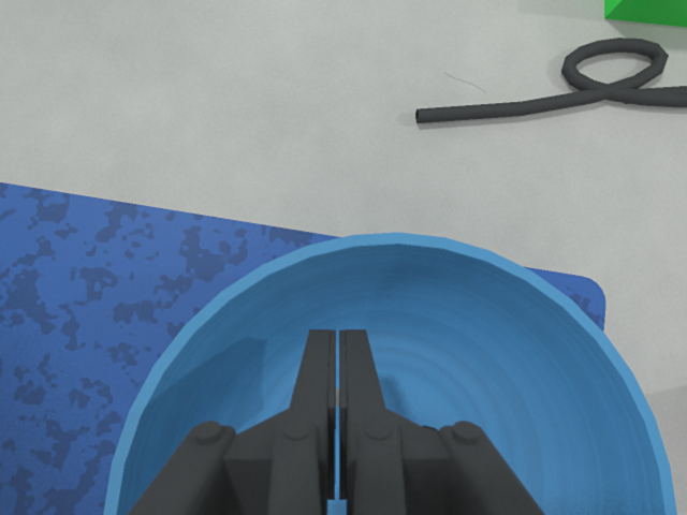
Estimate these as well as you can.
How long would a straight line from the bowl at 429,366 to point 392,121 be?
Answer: ~0.088 m.
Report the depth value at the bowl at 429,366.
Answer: ~0.153 m.
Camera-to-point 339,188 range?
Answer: ~0.164 m.
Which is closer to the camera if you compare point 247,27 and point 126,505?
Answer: Point 126,505.
